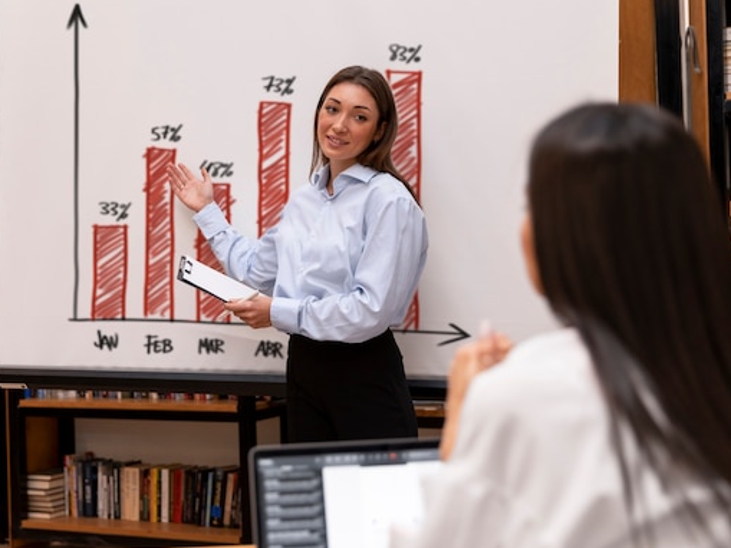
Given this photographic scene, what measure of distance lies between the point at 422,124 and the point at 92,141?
2.85 feet

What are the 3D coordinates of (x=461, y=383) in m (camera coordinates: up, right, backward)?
(-0.09, 0.08, -0.88)

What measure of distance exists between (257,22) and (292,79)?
0.16 meters

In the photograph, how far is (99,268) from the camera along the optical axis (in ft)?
8.86

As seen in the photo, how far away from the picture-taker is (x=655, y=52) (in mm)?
2215

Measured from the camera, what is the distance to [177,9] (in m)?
2.61

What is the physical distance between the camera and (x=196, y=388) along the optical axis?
2.54 metres

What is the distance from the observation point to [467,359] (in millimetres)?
887

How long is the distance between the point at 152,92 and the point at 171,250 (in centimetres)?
39

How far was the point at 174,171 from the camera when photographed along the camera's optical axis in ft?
8.59

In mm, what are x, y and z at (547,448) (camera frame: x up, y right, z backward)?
(-114, 120, -707)

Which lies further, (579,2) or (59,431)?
(59,431)

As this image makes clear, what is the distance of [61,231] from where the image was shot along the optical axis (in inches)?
108

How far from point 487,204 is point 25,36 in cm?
131

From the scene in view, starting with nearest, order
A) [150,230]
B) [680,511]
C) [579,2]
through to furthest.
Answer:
[680,511]
[579,2]
[150,230]

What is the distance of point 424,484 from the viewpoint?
802mm

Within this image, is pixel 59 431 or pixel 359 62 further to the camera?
pixel 59 431

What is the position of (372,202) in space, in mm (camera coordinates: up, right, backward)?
(155, 16, -2341)

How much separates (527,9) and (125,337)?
1.25m

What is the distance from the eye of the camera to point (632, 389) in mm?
715

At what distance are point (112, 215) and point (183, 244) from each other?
21 centimetres

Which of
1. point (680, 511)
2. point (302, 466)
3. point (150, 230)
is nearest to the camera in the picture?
point (680, 511)
